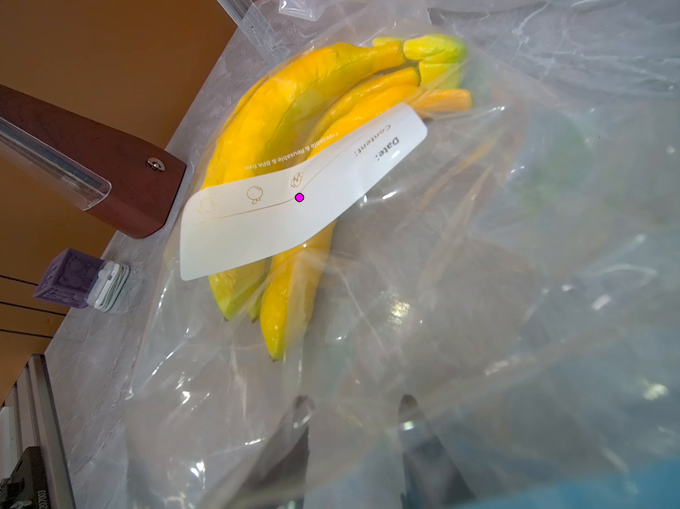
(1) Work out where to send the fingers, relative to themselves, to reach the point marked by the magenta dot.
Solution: Left 3.4 centimeters, up 3.6 centimeters and forward 10.4 centimeters.
